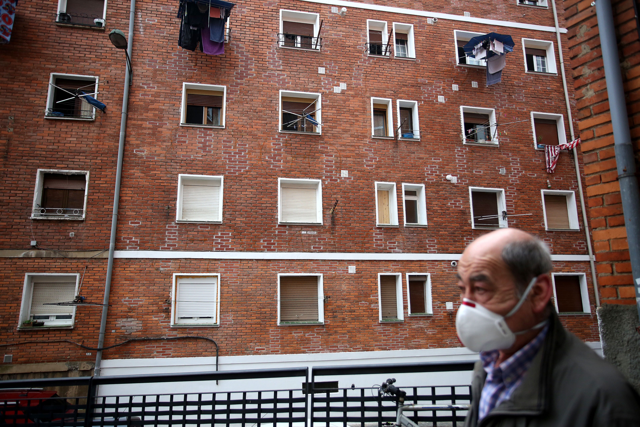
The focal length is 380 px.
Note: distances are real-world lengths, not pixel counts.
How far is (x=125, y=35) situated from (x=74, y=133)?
3.79m

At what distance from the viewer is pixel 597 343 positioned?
1434 centimetres

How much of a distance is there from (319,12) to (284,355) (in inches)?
500

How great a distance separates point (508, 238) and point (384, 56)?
1488 cm

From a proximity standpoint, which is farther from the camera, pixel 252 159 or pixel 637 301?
pixel 252 159

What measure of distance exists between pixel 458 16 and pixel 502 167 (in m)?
6.68

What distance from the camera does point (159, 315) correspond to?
1172 cm

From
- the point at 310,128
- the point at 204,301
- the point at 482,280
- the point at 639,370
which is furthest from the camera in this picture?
the point at 310,128

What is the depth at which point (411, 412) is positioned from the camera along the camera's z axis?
436 centimetres

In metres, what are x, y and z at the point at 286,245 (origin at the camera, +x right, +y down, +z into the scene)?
(-1.12, 1.06, 12.94)

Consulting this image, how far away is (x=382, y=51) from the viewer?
15.4 meters

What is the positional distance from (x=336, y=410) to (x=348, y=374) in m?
0.45

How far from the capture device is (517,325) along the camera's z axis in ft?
5.28

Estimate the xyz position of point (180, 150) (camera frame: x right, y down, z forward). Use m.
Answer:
(-4.71, -2.12, 12.93)

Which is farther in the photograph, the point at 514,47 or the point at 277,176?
the point at 514,47

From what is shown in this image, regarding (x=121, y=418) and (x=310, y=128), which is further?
(x=310, y=128)

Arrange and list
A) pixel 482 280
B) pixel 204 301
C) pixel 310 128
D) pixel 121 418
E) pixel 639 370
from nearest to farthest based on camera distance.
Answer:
pixel 482 280, pixel 639 370, pixel 121 418, pixel 204 301, pixel 310 128

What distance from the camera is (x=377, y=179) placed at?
14.0m

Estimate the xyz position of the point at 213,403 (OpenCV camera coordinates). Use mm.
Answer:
(-1020, 1813, 3672)

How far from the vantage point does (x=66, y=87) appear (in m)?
12.9

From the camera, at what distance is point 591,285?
48.0 feet

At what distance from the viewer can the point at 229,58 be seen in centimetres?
1388

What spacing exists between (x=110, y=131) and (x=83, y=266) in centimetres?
440
